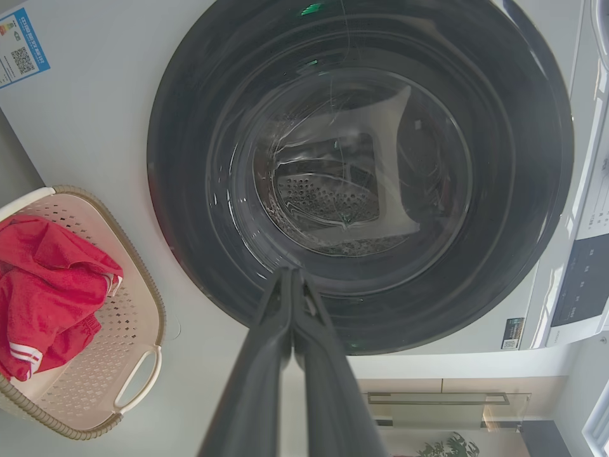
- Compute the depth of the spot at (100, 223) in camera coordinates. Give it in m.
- Roughly 0.385 metres from the viewpoint.
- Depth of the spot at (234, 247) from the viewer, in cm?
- Estimated at 40.4 centimetres.
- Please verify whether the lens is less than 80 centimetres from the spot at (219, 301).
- Yep
